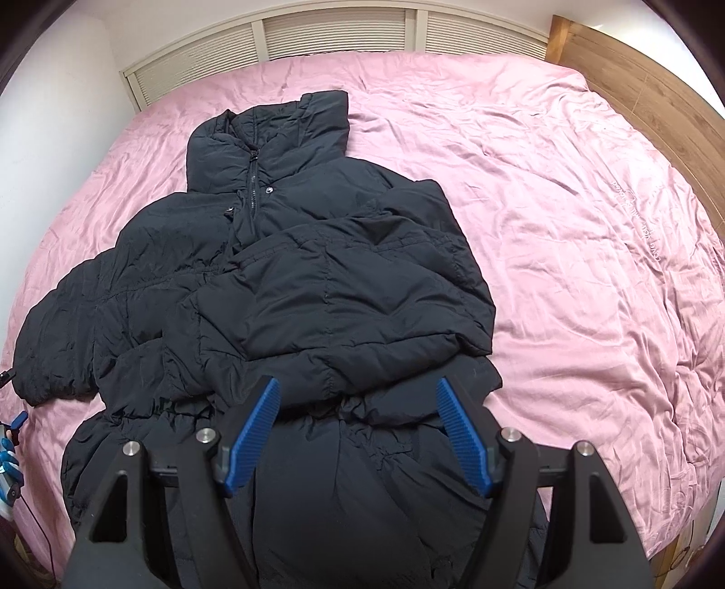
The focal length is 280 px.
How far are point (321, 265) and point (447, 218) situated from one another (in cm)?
16.7

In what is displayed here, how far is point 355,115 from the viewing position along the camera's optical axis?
1.585 feet

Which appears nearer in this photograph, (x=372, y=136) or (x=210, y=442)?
(x=210, y=442)

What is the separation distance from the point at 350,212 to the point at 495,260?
0.642 feet

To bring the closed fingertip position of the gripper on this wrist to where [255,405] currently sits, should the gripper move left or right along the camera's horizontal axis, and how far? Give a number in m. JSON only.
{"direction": "left", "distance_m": 0.038}

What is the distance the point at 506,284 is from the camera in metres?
0.314

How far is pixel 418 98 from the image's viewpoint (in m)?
0.551

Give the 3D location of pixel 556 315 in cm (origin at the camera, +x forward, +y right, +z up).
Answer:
(28.9, 24.9, -1.3)

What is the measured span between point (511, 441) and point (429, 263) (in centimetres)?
20.8

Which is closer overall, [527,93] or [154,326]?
[154,326]

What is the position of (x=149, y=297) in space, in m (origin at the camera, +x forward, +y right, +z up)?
(0.277, -0.262, 0.010)

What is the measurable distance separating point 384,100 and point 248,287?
1.932ft

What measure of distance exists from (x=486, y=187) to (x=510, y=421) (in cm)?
34.0

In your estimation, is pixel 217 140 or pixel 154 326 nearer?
pixel 154 326

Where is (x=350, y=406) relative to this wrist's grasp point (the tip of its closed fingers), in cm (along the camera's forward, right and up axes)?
(8.8, -0.8, -4.6)

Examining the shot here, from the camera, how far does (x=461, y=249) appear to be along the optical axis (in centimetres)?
26.6

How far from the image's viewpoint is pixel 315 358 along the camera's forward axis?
20.3 centimetres

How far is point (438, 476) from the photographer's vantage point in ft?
0.623

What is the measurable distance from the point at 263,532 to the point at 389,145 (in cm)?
56.0

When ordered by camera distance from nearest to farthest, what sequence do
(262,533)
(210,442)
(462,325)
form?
(210,442) → (262,533) → (462,325)

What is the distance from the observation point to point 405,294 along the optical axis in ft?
0.764

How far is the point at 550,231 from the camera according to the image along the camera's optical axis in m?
0.344

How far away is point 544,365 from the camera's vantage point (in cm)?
25.8

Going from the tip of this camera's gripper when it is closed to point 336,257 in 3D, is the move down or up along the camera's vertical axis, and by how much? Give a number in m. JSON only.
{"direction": "up", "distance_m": 0.079}

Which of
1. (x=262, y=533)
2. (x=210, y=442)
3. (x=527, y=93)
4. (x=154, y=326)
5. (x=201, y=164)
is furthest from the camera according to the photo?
(x=527, y=93)

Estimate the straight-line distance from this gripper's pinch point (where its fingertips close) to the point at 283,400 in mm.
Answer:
96

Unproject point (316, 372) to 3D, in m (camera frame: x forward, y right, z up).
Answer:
(0.201, -0.031, -0.050)
